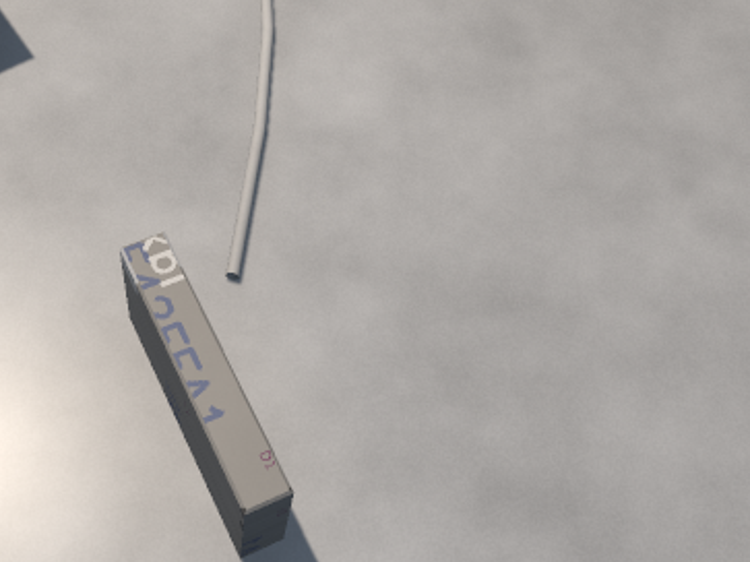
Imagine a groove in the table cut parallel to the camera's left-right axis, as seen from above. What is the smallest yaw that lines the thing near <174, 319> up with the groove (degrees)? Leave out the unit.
62
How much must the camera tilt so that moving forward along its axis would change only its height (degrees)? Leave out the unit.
30
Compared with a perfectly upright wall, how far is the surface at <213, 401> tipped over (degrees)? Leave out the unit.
90
